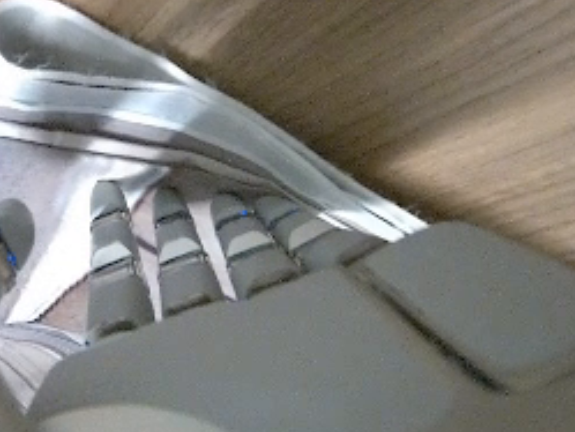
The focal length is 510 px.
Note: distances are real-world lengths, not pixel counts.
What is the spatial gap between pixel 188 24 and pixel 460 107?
0.08 meters

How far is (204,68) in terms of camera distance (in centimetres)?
15.8

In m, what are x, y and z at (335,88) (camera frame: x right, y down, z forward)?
(0.013, -0.035, 0.165)

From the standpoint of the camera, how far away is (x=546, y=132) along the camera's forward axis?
170 millimetres

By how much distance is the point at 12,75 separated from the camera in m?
0.13

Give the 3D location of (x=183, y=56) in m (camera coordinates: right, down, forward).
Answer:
(-0.032, -0.045, 0.156)

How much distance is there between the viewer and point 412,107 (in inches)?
6.60

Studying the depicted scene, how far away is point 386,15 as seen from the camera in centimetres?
14.5

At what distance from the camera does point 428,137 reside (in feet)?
0.57

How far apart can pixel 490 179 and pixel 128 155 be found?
0.11 metres

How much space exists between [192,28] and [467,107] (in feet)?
0.26

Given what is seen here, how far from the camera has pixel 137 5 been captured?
148mm

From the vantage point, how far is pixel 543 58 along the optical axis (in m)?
0.15

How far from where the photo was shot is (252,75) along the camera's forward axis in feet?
0.53

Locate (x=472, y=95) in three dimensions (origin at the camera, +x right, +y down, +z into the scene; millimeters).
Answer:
(46, -31, 163)

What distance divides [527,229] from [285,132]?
82 millimetres
